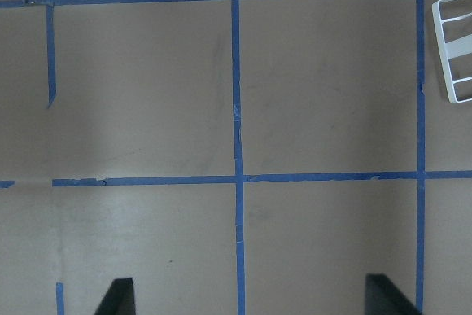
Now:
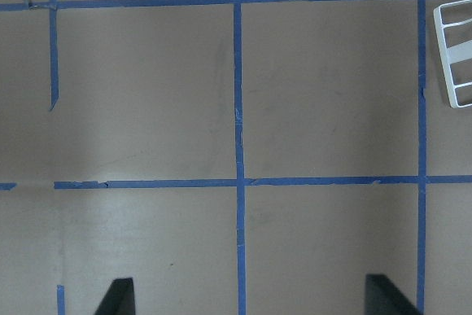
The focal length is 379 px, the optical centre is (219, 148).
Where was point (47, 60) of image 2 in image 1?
[44, 57]
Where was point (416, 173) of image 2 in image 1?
[415, 169]
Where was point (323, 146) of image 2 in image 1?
[322, 142]
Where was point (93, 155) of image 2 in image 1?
[91, 153]
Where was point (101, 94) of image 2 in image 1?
[99, 91]
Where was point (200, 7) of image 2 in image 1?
[198, 3]
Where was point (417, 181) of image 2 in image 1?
[416, 176]
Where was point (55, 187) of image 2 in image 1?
[54, 185]
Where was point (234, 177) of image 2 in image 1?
[233, 173]
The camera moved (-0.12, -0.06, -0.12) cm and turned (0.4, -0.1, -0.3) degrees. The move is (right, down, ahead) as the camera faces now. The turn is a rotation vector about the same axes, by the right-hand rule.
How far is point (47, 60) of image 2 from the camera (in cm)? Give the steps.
In image 1: (44, 57)
Lens distortion: small
Corrected for the turn = (44, 57) rotated by (-0.4, 0.1, 0.3) degrees = (46, 59)
Disparity in x = 46 - 47 = -1 px, too small to triangulate
Depth ≈ 50.2 cm
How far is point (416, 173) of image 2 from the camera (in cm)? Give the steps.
In image 1: (415, 169)
Lens distortion: small
Corrected for the turn = (415, 169) rotated by (-0.4, 0.1, 0.3) degrees = (416, 173)
Disparity in x = 416 - 416 = 0 px, too small to triangulate
Depth ≈ 49.6 cm
